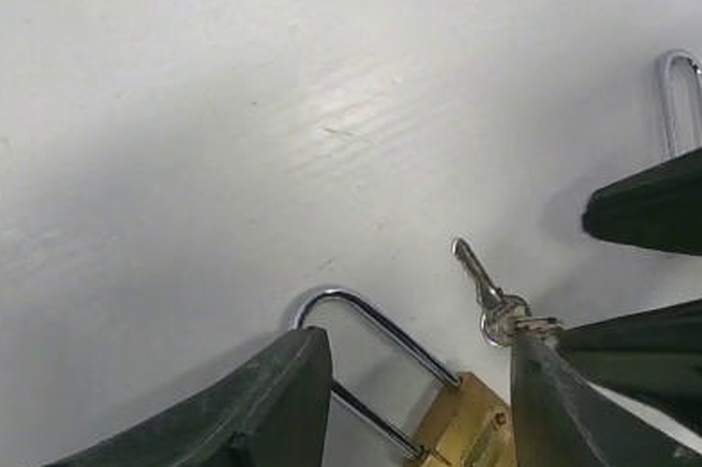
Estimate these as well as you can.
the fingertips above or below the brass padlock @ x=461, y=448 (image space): Above.
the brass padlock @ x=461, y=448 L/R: Right.
